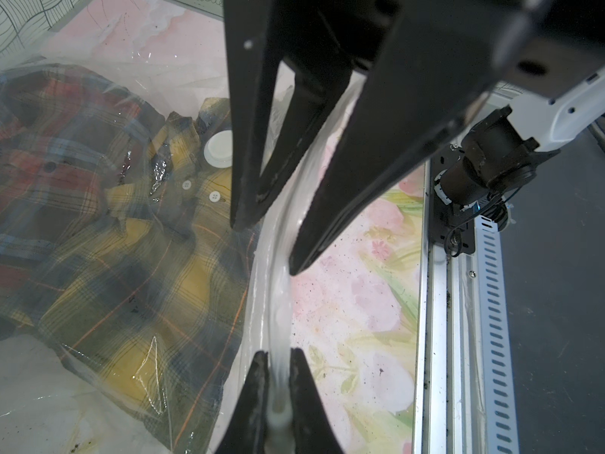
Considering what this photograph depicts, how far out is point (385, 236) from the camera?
0.41 m

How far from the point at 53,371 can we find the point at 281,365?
1.065 ft

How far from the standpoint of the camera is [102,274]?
260 mm

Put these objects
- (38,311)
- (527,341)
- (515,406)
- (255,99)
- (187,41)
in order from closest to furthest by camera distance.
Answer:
(255,99) → (38,311) → (515,406) → (527,341) → (187,41)

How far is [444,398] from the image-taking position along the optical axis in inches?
13.24

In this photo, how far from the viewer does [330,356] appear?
0.32 m

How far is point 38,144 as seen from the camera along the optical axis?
0.892 feet

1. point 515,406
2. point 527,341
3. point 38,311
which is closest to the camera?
point 38,311

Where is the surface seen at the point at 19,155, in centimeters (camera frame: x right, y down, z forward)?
(-32.9, -7.8, 26.3)

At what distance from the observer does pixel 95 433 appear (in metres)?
0.24

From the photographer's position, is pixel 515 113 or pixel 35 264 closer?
pixel 35 264

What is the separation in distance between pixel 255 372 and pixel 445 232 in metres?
0.42

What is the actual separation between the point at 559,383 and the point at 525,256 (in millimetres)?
166

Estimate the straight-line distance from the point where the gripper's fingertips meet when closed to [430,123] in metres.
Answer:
0.09

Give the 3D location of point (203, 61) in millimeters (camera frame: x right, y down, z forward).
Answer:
(-188, -292, 457)

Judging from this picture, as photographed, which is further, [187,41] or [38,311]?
[187,41]

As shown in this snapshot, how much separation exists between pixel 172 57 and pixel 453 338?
2.056ft

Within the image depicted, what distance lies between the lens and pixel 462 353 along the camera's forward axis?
363mm

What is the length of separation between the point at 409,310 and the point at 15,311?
449 millimetres

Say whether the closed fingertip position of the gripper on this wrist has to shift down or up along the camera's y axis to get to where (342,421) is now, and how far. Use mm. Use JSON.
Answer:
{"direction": "down", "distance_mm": 159}

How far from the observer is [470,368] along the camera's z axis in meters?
0.36

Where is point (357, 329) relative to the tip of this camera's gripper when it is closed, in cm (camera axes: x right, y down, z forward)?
(7.8, 7.6, 24.7)

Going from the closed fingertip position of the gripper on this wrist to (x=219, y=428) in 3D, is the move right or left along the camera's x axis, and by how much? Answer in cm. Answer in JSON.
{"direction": "left", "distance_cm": 8.0}

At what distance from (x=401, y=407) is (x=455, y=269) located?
0.662 feet

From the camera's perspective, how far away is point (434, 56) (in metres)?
0.04

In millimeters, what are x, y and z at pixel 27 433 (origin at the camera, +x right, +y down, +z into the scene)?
(-271, 190, 230)

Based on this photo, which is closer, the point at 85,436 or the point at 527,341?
the point at 85,436
